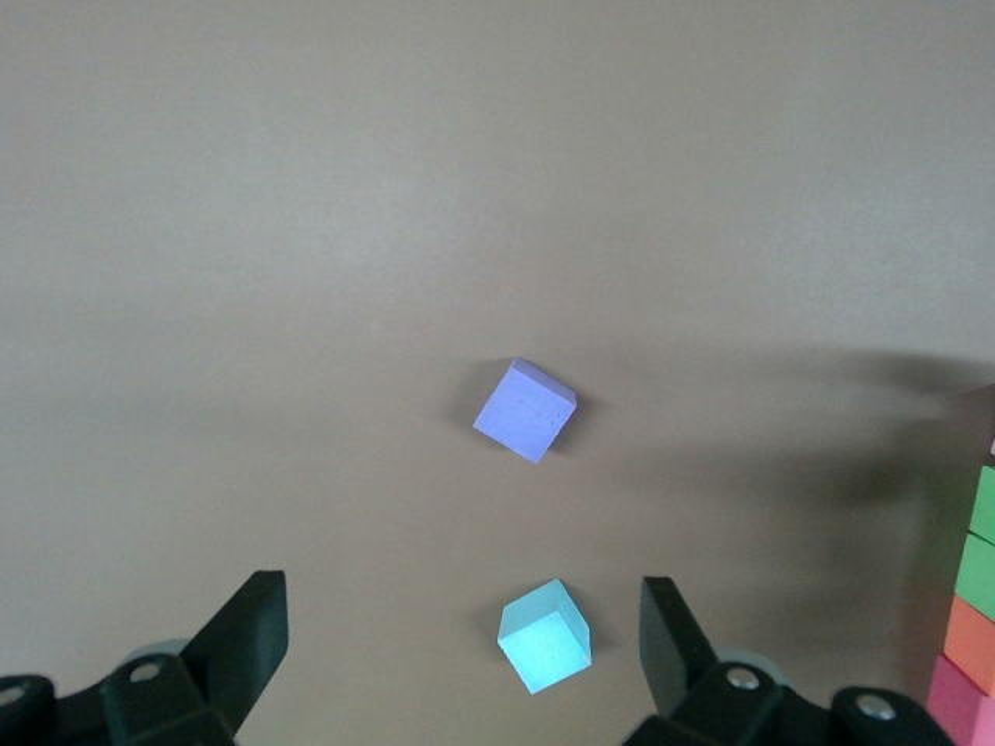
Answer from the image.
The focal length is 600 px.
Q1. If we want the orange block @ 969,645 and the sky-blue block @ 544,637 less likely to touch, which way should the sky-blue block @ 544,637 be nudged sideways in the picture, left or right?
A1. Left

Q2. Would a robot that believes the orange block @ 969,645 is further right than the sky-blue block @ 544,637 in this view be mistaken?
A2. No

